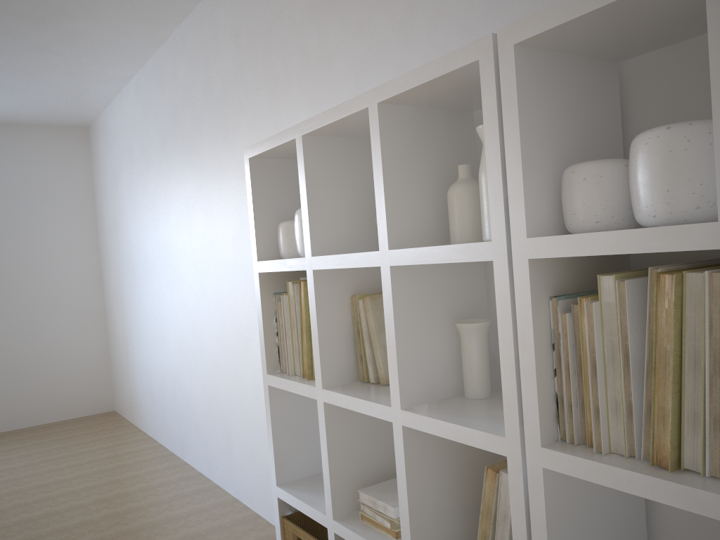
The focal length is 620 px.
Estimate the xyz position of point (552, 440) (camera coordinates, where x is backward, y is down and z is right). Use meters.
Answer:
(-1.23, 0.32, 0.38)

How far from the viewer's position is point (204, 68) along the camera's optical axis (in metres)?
3.43

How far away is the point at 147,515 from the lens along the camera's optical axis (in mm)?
3446

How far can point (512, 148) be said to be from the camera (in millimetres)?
1209

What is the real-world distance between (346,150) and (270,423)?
101 centimetres

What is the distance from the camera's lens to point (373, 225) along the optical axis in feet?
6.68

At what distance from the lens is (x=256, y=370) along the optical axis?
3204mm

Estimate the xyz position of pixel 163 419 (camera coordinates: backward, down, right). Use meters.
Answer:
(-4.74, 1.06, -1.49)

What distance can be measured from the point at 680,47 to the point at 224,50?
2.44m

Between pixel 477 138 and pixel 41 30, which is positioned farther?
pixel 41 30

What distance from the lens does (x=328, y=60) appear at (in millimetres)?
2385

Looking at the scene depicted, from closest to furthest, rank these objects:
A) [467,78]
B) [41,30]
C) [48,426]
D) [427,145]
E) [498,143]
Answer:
1. [498,143]
2. [467,78]
3. [427,145]
4. [41,30]
5. [48,426]

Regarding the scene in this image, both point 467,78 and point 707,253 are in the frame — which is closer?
point 707,253

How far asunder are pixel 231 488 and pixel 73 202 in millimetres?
3665

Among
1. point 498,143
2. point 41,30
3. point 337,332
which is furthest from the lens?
point 41,30

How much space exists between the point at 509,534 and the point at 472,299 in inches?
23.8

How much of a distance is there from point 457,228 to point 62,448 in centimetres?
451

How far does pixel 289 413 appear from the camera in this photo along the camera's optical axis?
2299mm

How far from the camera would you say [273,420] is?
7.42 ft

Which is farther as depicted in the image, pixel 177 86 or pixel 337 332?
pixel 177 86

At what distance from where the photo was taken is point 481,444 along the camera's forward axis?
1353mm

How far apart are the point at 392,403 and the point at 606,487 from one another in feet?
1.77

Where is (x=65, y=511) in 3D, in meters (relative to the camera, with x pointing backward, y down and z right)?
(-3.60, 1.34, -1.70)
